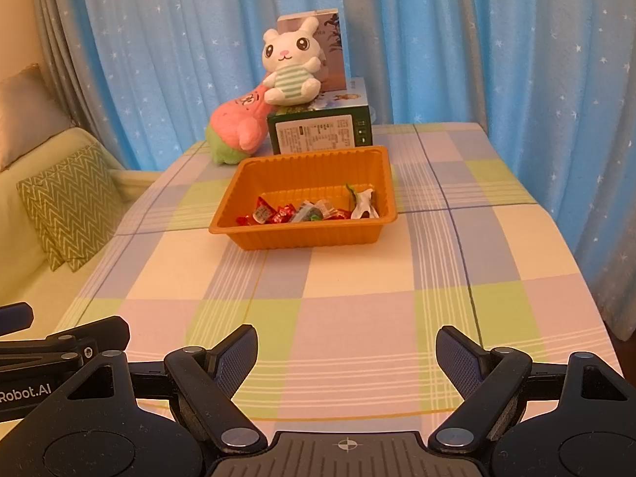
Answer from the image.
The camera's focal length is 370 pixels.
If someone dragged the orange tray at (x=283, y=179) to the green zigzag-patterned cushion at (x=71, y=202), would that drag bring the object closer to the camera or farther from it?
farther
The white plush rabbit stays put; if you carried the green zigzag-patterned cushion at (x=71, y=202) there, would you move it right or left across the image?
right
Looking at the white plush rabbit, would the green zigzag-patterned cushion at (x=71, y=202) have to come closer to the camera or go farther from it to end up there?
closer
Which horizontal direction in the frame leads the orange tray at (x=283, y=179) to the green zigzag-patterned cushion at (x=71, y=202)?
left
